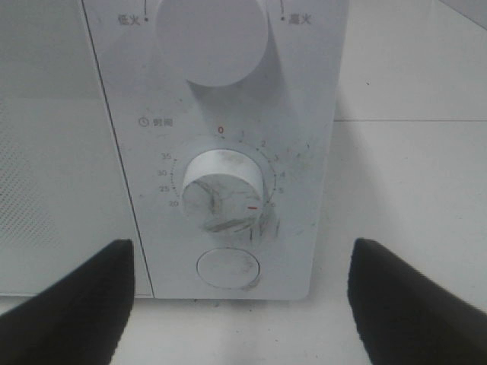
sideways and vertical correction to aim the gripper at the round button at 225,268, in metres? left by 0.009 and down by 0.058
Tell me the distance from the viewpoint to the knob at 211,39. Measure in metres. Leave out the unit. 0.124
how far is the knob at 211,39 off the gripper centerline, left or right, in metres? left by 0.010
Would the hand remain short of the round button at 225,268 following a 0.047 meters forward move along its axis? Yes
